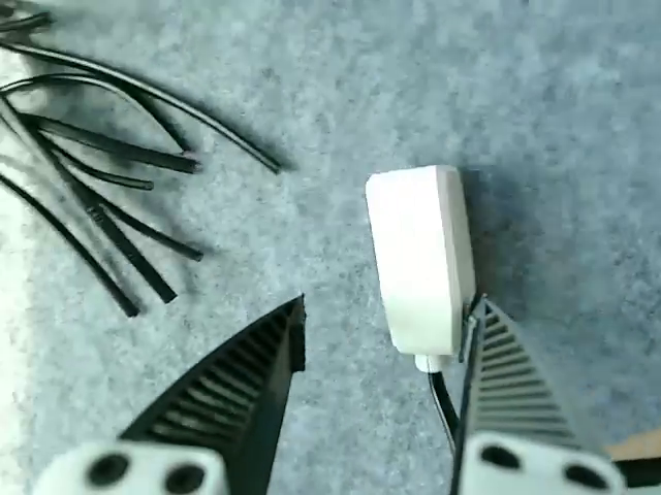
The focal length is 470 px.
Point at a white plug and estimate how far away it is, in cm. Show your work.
Position in the image: (416, 205)
Endpoints: (379, 276), (472, 262)
Span in pixels = √((472 − 379)² + (276 − 262)²) = 94 px
Real span ≈ 2.7 cm
Depth = focal length × real span / span in pixels = 470 × 2.7 / 94 = 13.5 cm
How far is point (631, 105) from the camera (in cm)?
12.2
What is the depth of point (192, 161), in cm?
16.0
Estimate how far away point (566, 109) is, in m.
0.126
